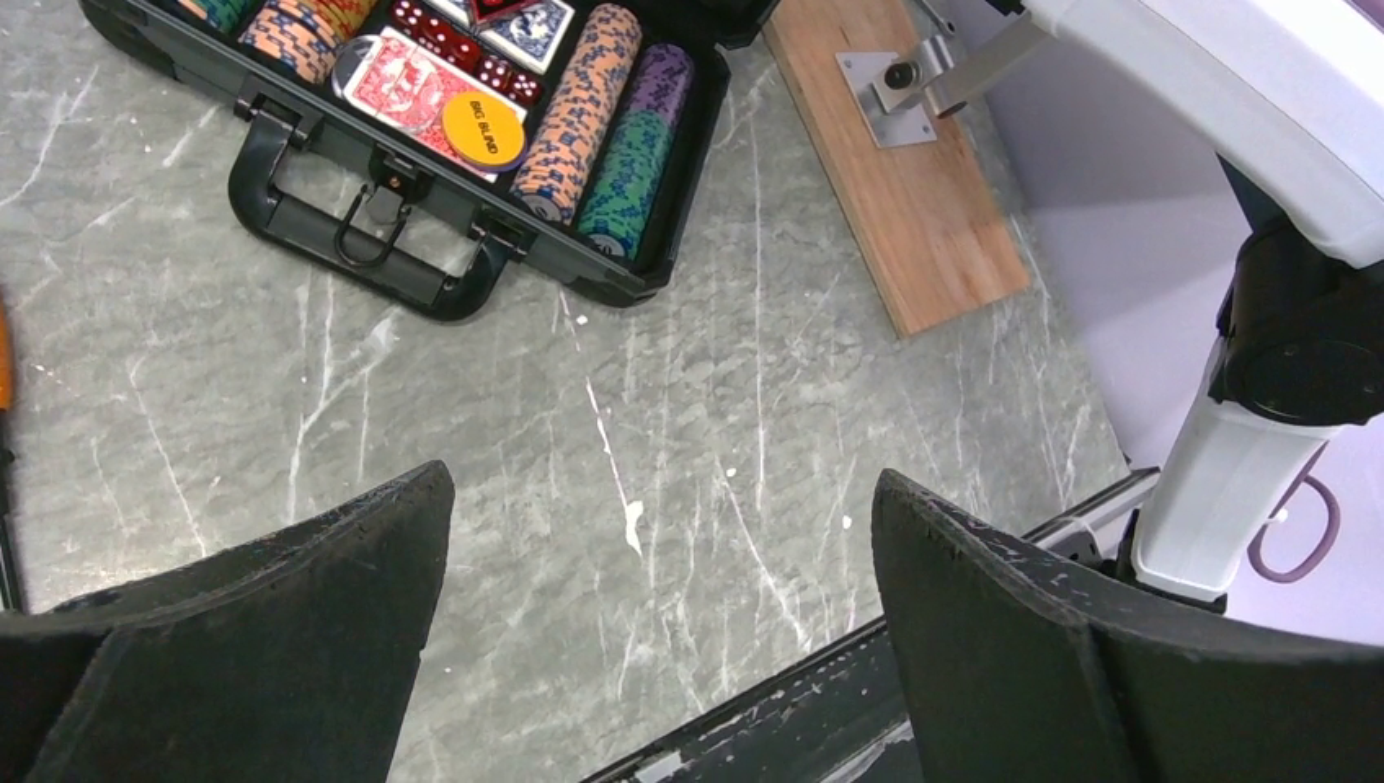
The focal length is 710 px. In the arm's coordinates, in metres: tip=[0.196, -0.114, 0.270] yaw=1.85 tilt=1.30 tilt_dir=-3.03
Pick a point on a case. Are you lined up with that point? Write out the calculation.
Case: at (408, 269)
Going straight down, the gripper lands at: (410, 583)
Error right in the picture ≈ -0.031 m
Error up in the picture ≈ 0.160 m
Picture right, in the arm's axes = (cos(yaw), sin(yaw)) = (cos(1.85), sin(1.85)) = (-0.276, 0.961)
Picture up, in the arm's axes = (-sin(yaw), cos(yaw)) = (-0.961, -0.276)
Move = error right · picture right + error up · picture up = -0.031 · (-0.276, 0.961) + 0.160 · (-0.961, -0.276) = (-0.145, -0.074) m
Goal = tip + move = (0.196, -0.114) + (-0.145, -0.074) = (0.051, -0.188) m
Length of the move = √((-0.145)² + (-0.074)²) = 0.163 m
Lined up (within 0.02 m)? 0.163 ≥ 0.02, so no
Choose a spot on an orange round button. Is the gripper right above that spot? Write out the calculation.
Orange round button: at (485, 128)
Going straight down, the gripper lands at: (410, 583)
Error right in the picture ≈ -0.006 m, ignoring height (the point only appears right of the landing spot because of the viewpoint)
Error up in the picture ≈ 0.255 m
Picture right, in the arm's axes = (cos(yaw), sin(yaw)) = (cos(1.85), sin(1.85)) = (-0.276, 0.961)
Picture up, in the arm's axes = (-sin(yaw), cos(yaw)) = (-0.961, -0.276)
Move = error right · picture right + error up · picture up = -0.006 · (-0.276, 0.961) + 0.255 · (-0.961, -0.276) = (-0.243, -0.076) m
Goal = tip + move = (0.196, -0.114) + (-0.243, -0.076) = (-0.047, -0.190) m
Length of the move = √((-0.243)² + (-0.076)²) = 0.255 m
Lined up (within 0.02 m)? 0.255 ≥ 0.02, so no
